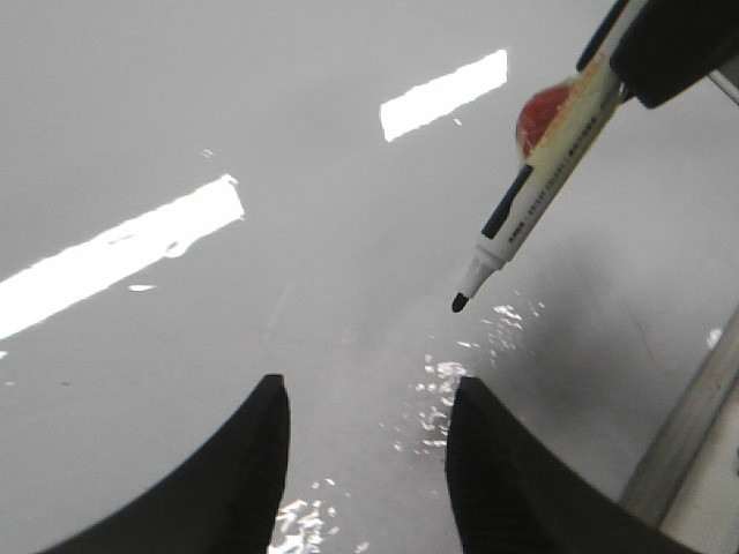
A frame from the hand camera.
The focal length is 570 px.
is the gripper right of the marker @ [534, 196]
Answer:
Nope
To line the tool tip up with the marker @ [534, 196], do you move up or down in the image? Reply in plain English.
Answer:
In image space, the end effector points at the marker @ [534, 196] after moving up.
Distance the end effector must still advance to draw level with the marker @ [534, 196]? A rough figure will do. Reply in plain English.
Answer:
Along the tool axis, the marker @ [534, 196] sits beyond the tool tip by 88mm.
